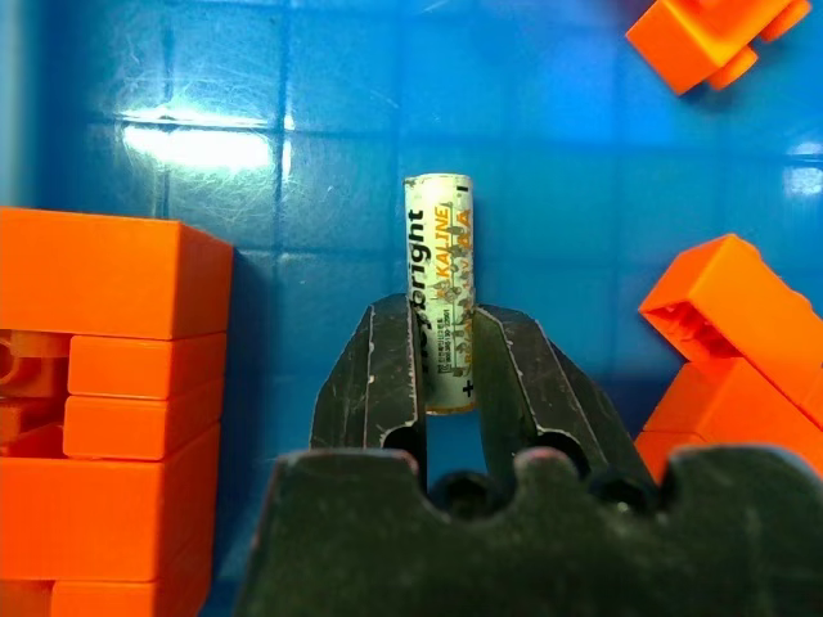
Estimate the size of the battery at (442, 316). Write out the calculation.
Physical size ≈ 5.1 cm
Edges: (437, 173), (446, 412)
Size in the image = √((446 − 437)² + (412 − 173)²) = 239 px
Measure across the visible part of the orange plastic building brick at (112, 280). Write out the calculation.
Physical size ≈ 2.0 cm
Edges: (109, 334), (117, 218)
Size in the image = √((117 − 109)² + (334 − 218)²) = 116 px
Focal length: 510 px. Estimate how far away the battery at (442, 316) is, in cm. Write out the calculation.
Distance from the camera = focal length × physical size ÷ size in the image = 510 × 5.1 ÷ 239 = 10.9 cm
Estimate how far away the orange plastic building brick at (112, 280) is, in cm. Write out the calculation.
Distance from the camera = focal length × physical size ÷ size in the image = 510 × 2.0 ÷ 116 = 8.8 cm
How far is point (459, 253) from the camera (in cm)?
11.0
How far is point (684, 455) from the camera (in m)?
0.060
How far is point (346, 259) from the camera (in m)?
0.119
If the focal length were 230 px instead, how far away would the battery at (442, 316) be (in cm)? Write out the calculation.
Distance from the camera = focal length × physical size ÷ size in the image = 230 × 5.1 ÷ 239 = 4.9 cm
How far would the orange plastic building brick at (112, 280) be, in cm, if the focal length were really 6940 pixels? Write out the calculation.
Distance from the camera = focal length × physical size ÷ size in the image = 6940 × 2.0 ÷ 116 = 119.7 cm
